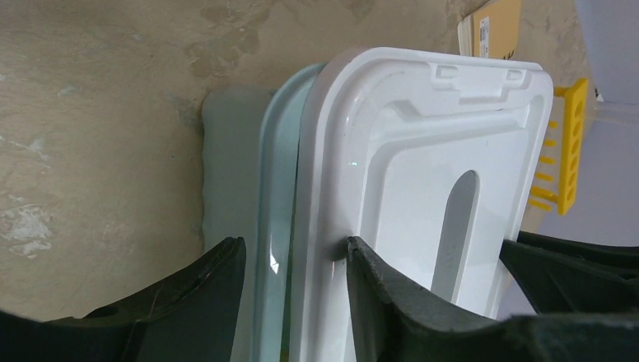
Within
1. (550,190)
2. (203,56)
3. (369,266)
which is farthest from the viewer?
(550,190)

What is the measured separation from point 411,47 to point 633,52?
0.549m

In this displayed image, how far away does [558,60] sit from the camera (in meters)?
0.599

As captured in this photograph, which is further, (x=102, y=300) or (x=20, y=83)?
(x=102, y=300)

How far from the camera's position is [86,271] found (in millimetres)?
243

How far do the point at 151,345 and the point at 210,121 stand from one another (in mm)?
205

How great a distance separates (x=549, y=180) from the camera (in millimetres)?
567

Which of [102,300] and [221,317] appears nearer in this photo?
[221,317]

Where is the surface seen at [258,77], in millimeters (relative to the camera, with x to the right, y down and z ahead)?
(-48, -81, 278)

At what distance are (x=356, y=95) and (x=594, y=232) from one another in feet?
2.817

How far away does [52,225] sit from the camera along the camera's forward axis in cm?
22.2

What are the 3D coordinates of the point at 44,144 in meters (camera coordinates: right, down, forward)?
(-0.165, -0.022, 0.207)

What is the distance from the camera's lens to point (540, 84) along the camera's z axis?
21.9 cm

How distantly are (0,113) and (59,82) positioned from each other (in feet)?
0.111

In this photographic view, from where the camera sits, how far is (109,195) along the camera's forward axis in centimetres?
23.7

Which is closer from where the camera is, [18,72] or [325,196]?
[325,196]

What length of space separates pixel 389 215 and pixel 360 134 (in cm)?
5.0

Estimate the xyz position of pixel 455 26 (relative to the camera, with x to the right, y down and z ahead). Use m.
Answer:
(0.155, -0.176, 0.406)

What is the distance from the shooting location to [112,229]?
0.804 feet

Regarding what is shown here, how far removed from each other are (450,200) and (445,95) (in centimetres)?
7.7

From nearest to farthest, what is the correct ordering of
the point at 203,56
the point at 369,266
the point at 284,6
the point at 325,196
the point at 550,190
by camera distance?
1. the point at 369,266
2. the point at 325,196
3. the point at 203,56
4. the point at 284,6
5. the point at 550,190

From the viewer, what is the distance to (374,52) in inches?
5.36

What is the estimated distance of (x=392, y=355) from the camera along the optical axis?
66mm
